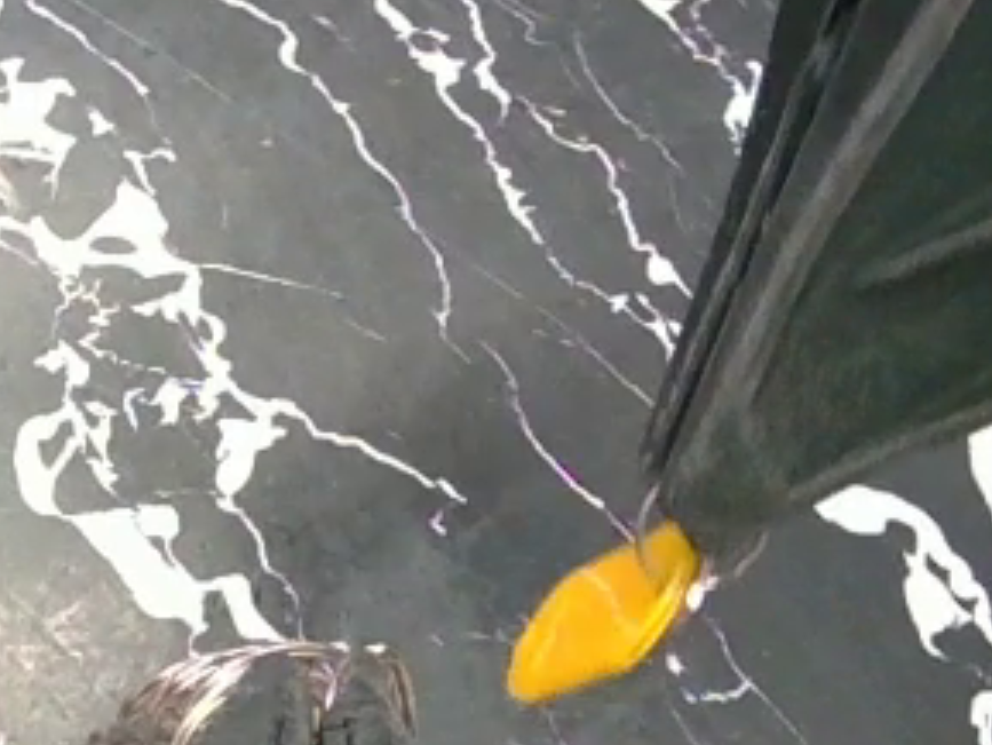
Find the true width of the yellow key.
about 1.5 centimeters

